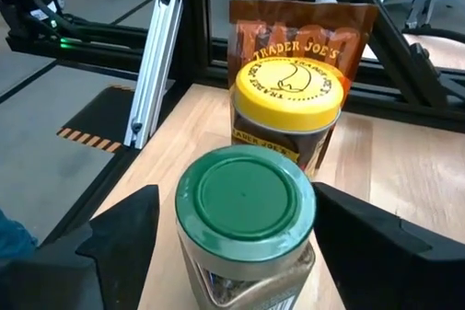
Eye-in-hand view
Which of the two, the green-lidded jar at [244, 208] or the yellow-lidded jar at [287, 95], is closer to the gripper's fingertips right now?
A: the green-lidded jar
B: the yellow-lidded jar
A
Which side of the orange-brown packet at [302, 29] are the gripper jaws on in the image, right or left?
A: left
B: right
A
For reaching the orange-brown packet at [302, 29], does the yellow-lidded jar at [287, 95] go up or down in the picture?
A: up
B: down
A
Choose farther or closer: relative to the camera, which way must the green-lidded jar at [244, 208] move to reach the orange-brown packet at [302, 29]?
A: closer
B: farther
B
